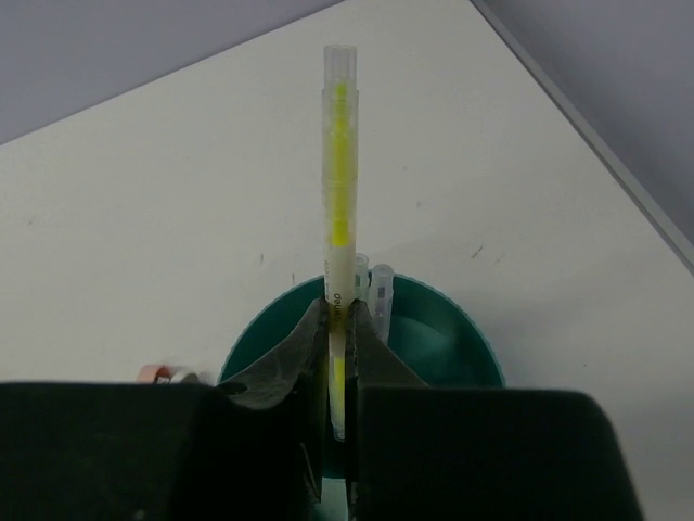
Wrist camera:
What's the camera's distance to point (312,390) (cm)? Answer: 9.8 centimetres
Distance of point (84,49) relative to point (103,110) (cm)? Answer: 6.8 centimetres
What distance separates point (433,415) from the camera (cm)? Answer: 3.3 centimetres
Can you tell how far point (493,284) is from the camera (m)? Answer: 0.314 metres
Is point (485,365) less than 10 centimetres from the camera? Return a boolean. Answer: false
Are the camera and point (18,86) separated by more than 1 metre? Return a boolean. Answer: false
